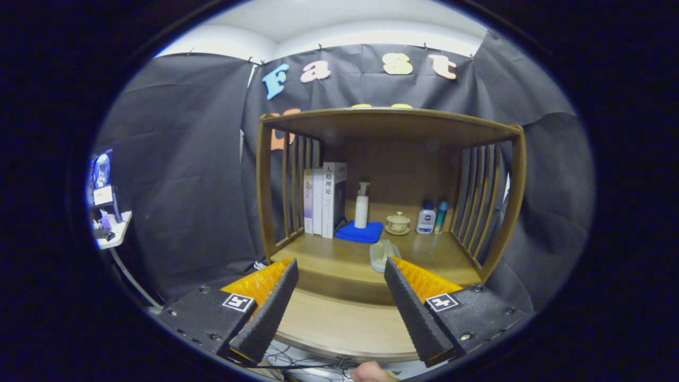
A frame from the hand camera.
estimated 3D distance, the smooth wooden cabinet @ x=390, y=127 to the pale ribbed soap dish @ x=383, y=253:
0.335 meters
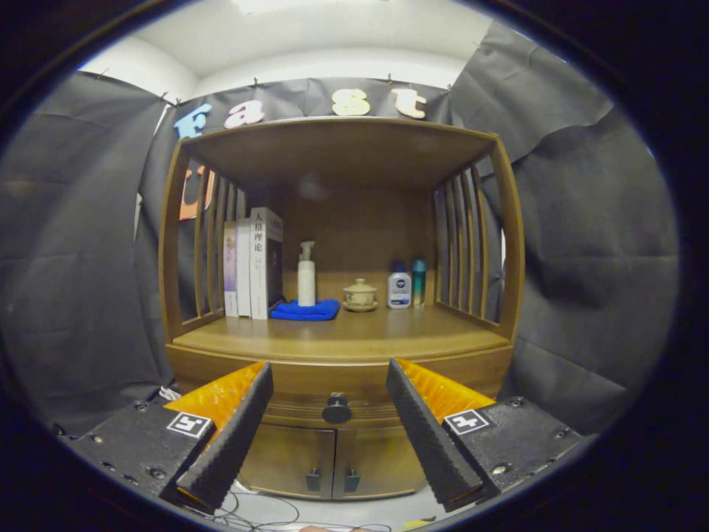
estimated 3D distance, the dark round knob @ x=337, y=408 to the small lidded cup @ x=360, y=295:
0.357 meters
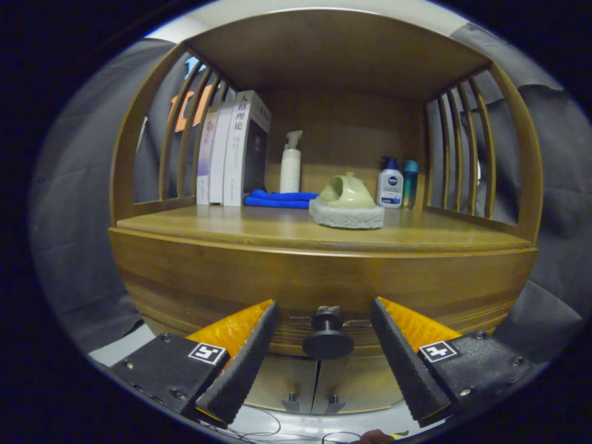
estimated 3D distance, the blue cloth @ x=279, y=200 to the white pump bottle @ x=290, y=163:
0.133 meters
